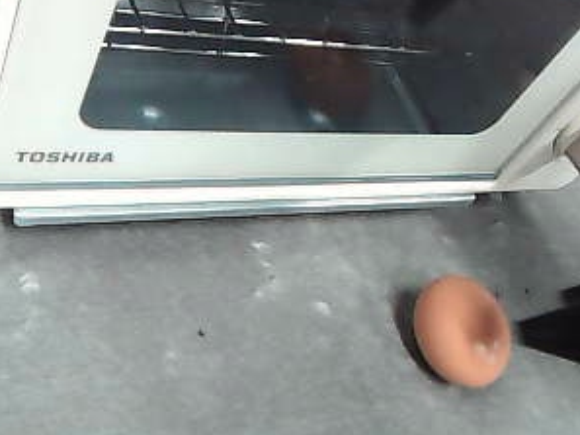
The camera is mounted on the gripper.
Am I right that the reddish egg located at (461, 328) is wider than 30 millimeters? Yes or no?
Yes.
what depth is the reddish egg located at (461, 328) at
Around 17.4 inches.
